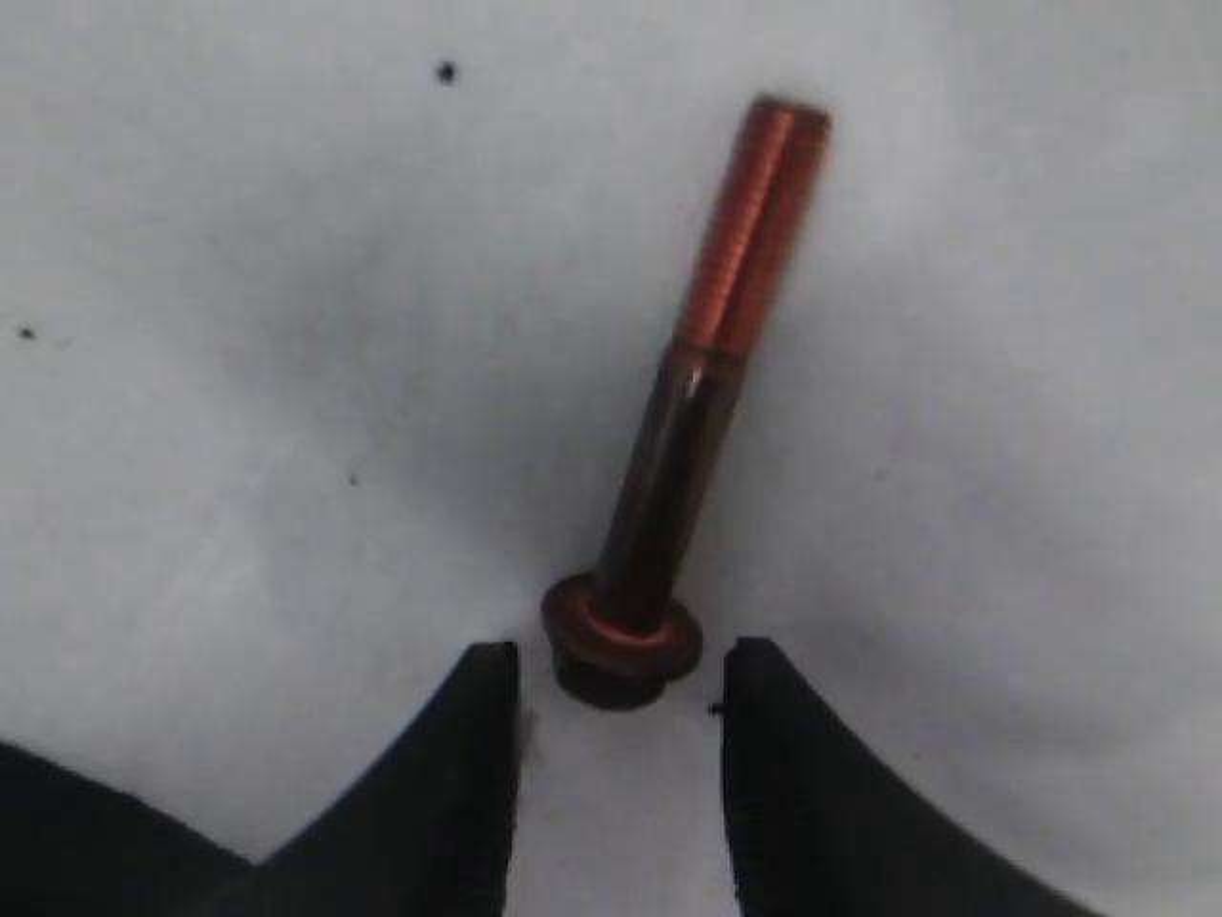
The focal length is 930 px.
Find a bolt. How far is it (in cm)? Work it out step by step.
Location: (697, 402)
Opposite edges: (602, 707), (750, 106)
Size in the image = √((750 − 602)² + (707 − 106)²) = 619 px
Physical size ≈ 7.6 cm
Distance from the camera = focal length × physical size ÷ size in the image = 930 × 7.6 ÷ 619 = 11.4 cm
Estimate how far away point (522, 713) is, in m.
0.089
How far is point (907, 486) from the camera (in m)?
0.125
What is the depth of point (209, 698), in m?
0.134
